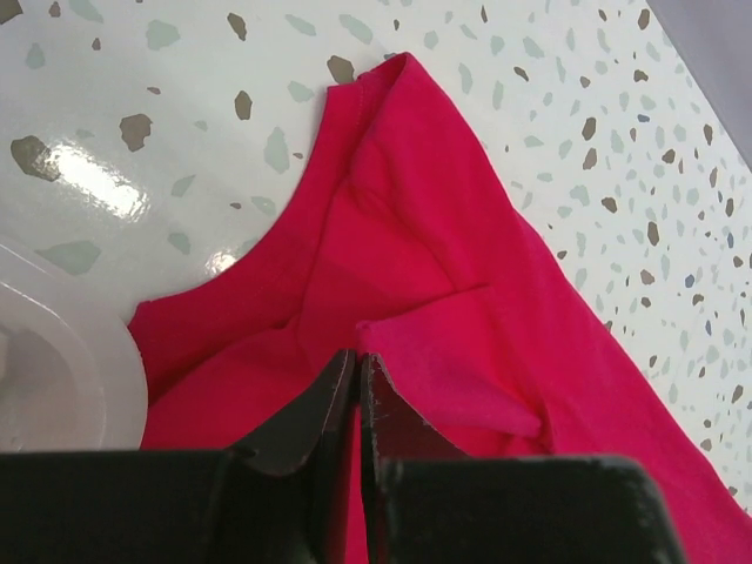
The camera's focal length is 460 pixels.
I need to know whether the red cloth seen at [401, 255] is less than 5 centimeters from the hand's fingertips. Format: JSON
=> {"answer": false}
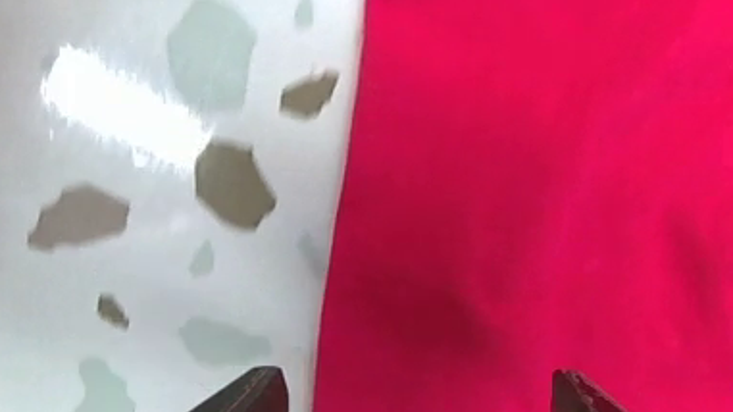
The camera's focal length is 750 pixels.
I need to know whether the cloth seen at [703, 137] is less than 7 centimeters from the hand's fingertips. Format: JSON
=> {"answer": false}
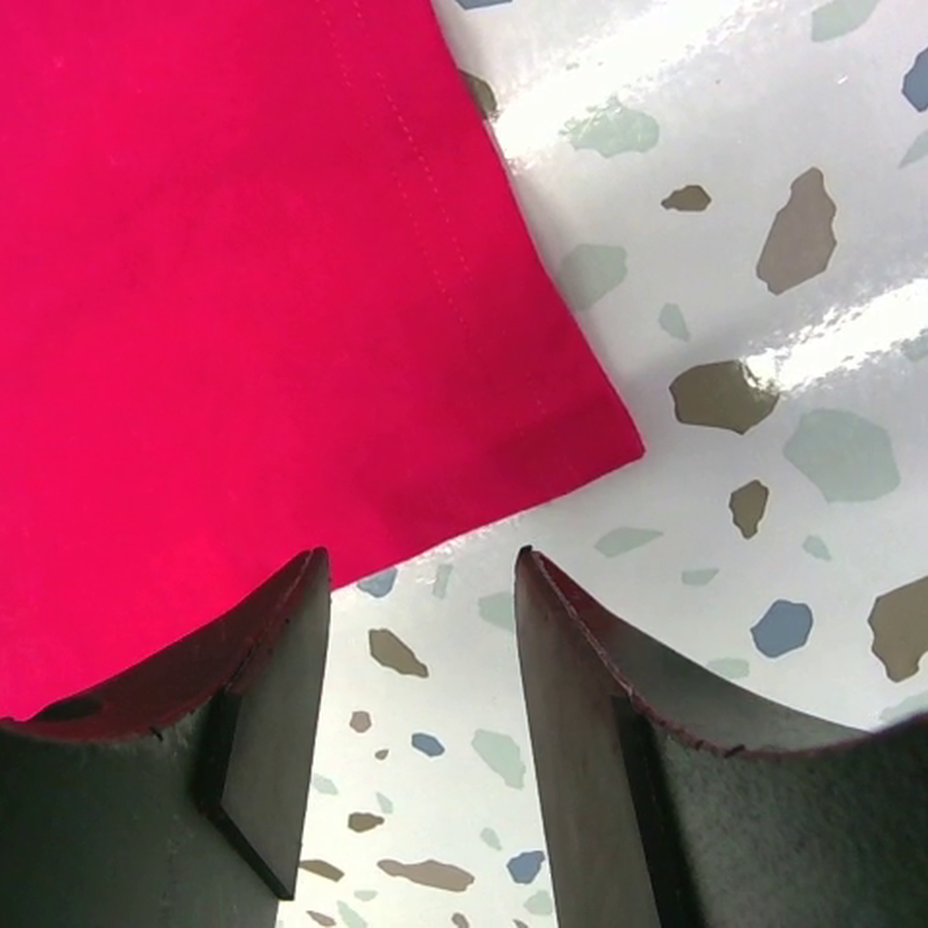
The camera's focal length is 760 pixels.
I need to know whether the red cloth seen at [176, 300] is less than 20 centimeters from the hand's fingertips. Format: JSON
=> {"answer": true}
